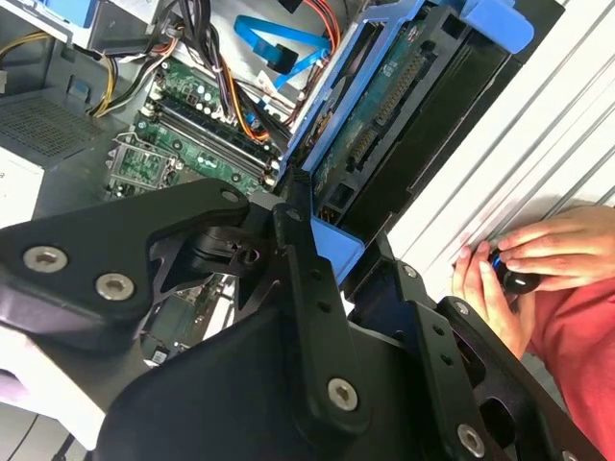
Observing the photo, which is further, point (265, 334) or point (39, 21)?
point (39, 21)

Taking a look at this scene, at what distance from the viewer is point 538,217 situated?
1.550 ft

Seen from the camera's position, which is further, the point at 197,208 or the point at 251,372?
the point at 197,208

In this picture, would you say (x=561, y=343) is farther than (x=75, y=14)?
Yes

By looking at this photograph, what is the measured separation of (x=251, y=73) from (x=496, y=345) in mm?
384

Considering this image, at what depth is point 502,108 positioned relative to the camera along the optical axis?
16.31 inches

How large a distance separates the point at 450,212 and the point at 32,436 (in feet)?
5.191

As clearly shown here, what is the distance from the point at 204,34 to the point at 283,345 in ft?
1.035

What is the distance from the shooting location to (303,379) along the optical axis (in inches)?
2.44

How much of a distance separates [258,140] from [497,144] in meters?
0.271

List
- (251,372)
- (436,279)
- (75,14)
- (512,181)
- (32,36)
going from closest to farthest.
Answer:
1. (251,372)
2. (75,14)
3. (32,36)
4. (512,181)
5. (436,279)

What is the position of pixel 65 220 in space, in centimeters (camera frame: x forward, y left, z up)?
(7.2, 4.6, 0.2)

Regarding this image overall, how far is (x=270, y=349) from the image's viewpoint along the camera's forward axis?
7.3 cm

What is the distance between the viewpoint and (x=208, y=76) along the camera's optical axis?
0.400 meters

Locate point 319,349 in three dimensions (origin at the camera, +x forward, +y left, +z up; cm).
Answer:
(6.8, -0.2, -2.2)

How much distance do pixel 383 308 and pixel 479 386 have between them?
0.104 ft

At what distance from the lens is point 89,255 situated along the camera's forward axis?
0.221ft

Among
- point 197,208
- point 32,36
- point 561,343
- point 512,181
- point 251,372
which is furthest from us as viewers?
point 561,343

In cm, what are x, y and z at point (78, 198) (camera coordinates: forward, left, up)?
(40.2, 24.2, 3.2)

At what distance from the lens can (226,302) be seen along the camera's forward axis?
529 millimetres

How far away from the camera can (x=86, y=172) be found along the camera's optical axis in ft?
1.264

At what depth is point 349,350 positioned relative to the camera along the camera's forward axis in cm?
7.2
